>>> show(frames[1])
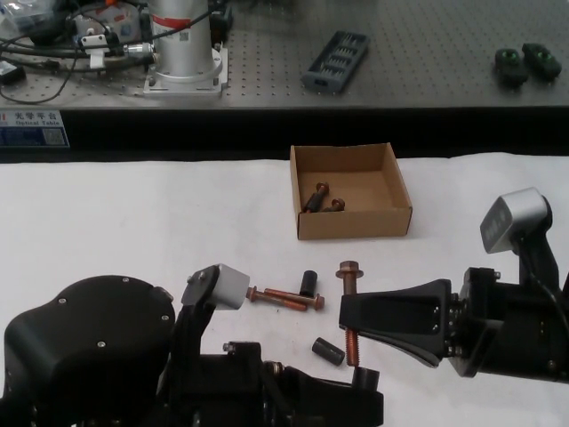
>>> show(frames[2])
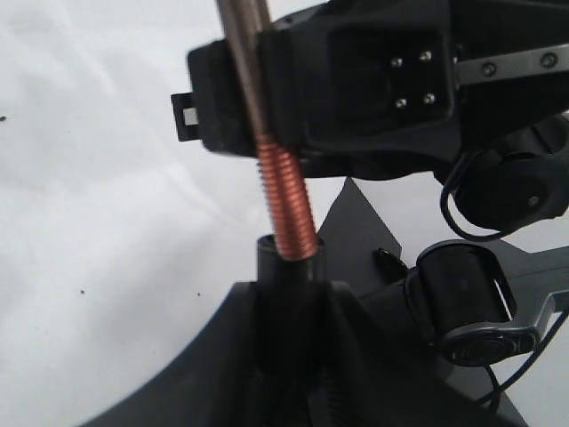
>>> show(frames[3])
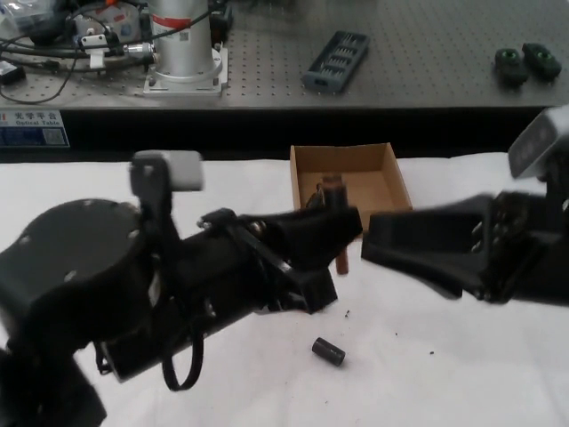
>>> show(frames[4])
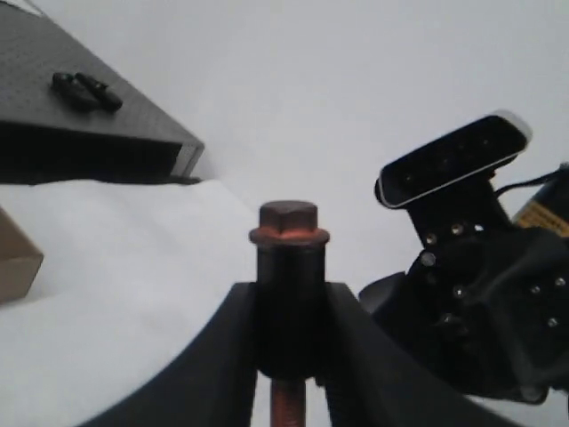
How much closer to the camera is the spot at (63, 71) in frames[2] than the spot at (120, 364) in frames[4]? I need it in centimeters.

5.1 centimetres

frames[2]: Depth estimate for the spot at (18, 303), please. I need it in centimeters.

about 22.9 centimetres

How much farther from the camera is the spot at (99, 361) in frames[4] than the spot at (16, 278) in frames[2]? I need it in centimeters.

14.0 centimetres

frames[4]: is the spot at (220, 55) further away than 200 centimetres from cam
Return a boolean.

false

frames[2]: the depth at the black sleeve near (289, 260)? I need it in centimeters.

about 10.2 centimetres

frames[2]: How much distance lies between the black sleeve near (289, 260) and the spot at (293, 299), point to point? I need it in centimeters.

about 0.9 centimetres

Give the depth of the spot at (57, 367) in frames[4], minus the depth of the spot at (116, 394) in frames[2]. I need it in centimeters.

10.4 centimetres

